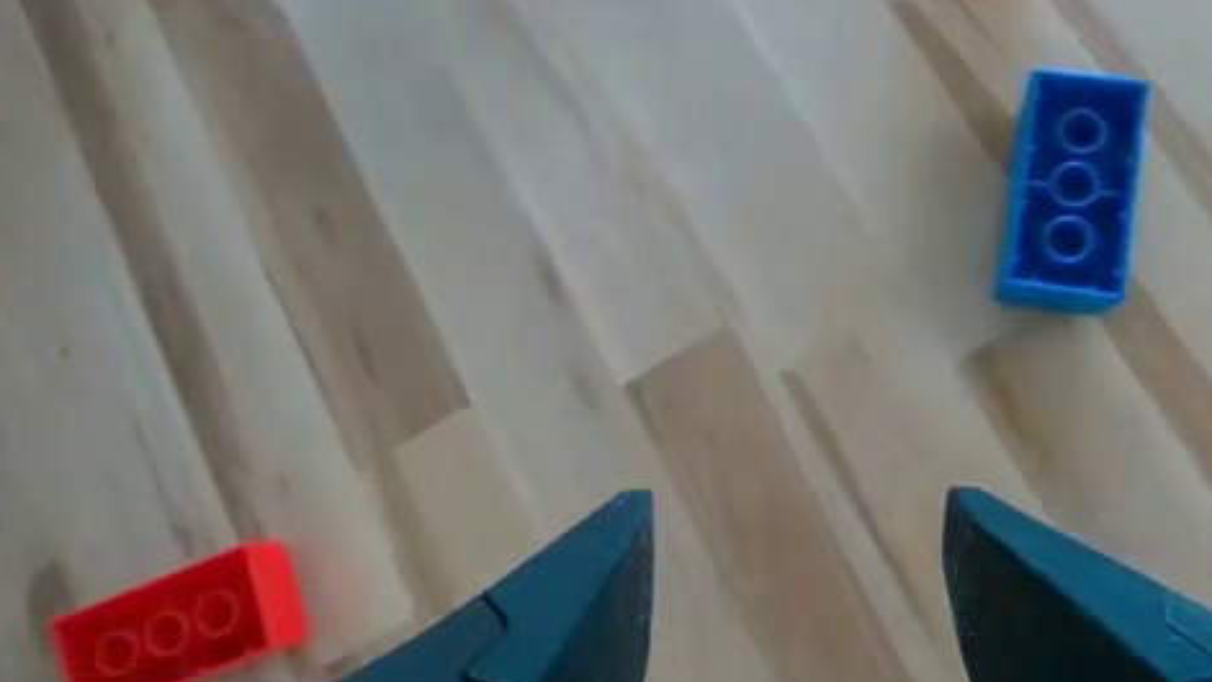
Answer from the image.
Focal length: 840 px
Query: Tap the red block at pixel x=165, y=634 on its left side, camera view. Does the red block at pixel x=165, y=634 end up farther or closer, relative to the blue block at pixel x=1082, y=129?
Result: Closer.
Query: Imagine a barrier running down the left edge of the frame. Which would be nearer to it sideways, the blue block at pixel x=1082, y=129 or the red block at pixel x=165, y=634?
Result: The red block.
